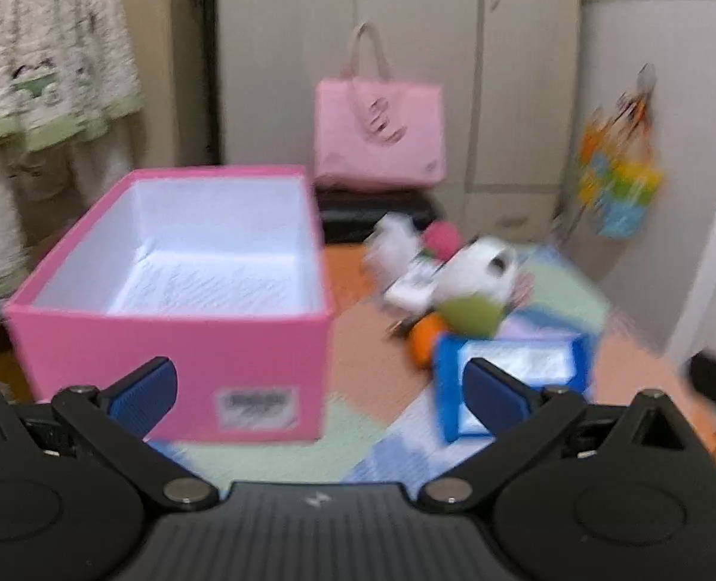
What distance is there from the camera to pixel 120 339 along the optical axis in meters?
0.224

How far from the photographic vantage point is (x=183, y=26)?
3.479 feet

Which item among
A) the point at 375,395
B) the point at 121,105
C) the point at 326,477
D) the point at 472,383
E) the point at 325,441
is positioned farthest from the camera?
the point at 121,105

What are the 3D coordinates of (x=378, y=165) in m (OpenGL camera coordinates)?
(0.051, 0.295, -1.027)

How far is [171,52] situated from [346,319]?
1033 millimetres

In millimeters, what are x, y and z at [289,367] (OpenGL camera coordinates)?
(-38, -44, -250)

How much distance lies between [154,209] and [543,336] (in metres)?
0.422

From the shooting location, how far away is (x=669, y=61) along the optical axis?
742 mm

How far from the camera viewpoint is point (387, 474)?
27.4 cm

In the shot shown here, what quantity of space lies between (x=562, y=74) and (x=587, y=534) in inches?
54.50

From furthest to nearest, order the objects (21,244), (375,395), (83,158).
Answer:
(83,158) > (21,244) > (375,395)

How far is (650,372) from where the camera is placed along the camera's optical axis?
1.196ft

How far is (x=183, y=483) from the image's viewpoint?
62mm

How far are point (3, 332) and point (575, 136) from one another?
6.704ft

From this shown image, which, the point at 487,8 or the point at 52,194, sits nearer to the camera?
the point at 487,8

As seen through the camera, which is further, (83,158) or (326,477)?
(83,158)

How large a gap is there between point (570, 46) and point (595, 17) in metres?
0.131

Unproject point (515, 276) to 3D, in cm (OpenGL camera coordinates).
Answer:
(14.9, 1.2, -40.4)

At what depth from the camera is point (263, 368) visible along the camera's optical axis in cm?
24.8

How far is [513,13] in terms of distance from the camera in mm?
1005

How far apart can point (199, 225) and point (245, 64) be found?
2.311ft

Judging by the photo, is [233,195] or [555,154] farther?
[555,154]

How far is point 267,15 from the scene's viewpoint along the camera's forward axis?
3.034ft
